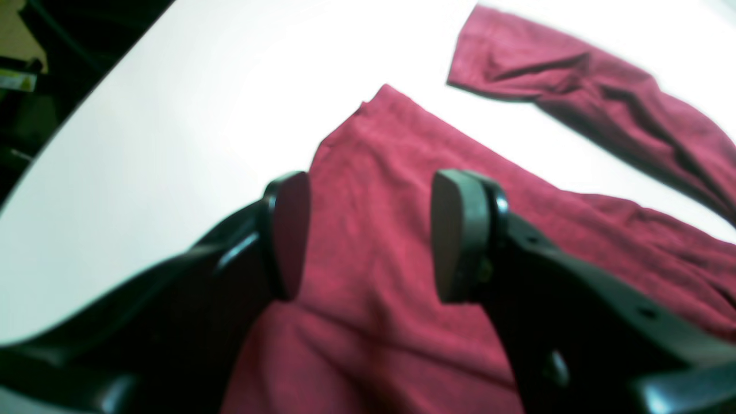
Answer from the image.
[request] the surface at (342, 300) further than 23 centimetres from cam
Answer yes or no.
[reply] no
